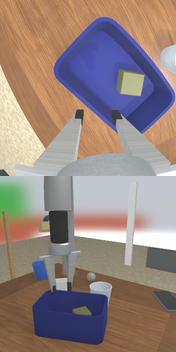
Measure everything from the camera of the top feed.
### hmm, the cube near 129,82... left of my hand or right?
Right

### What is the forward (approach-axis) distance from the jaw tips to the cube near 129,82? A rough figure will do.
Around 9 centimeters

